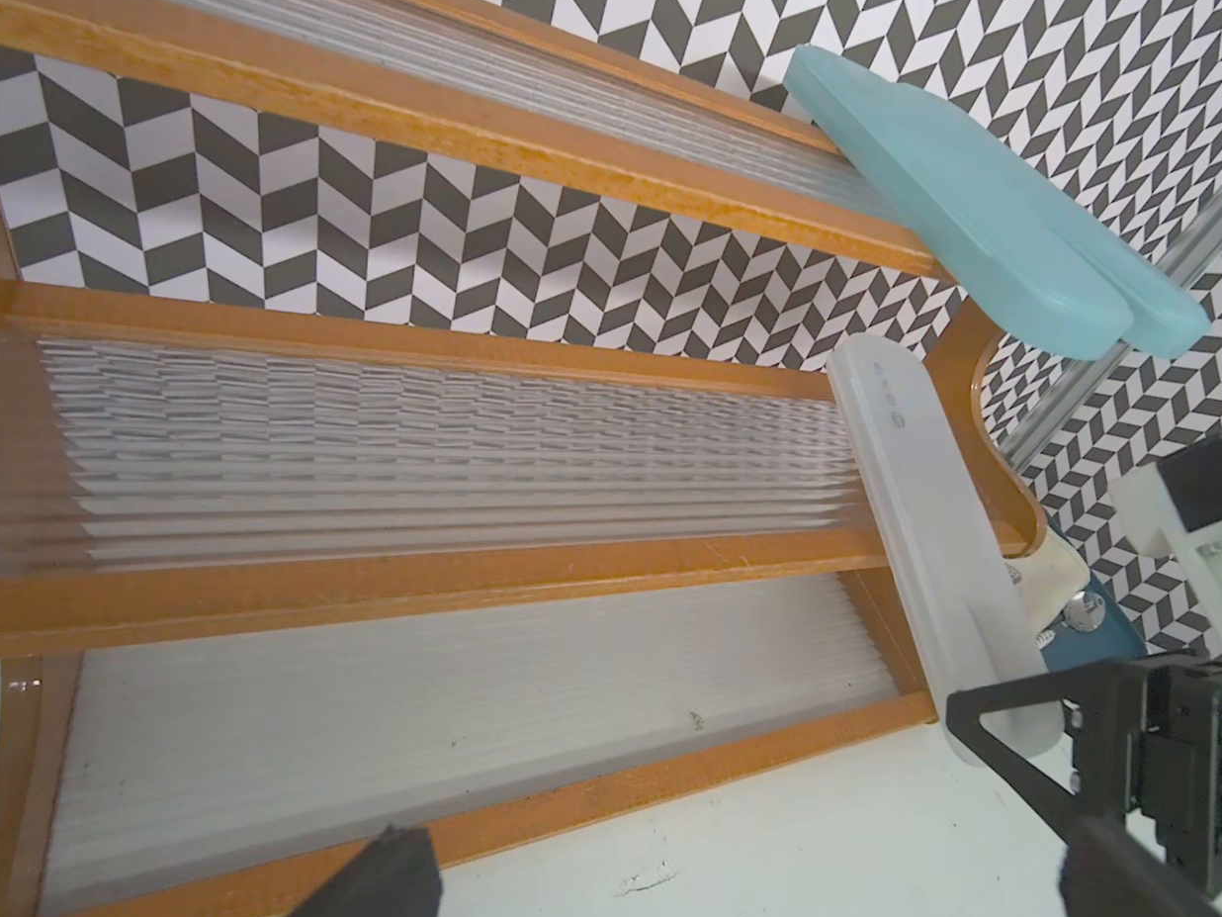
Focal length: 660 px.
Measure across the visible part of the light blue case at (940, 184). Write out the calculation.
Physical span: about 20.9 cm
Edge pixels: (791, 62), (1144, 351)
Span in the image = sqrt((1144 - 791)^2 + (351 - 62)^2) = 456 px
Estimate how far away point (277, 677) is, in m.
0.326
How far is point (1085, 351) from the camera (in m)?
0.252
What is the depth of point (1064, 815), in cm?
23.7
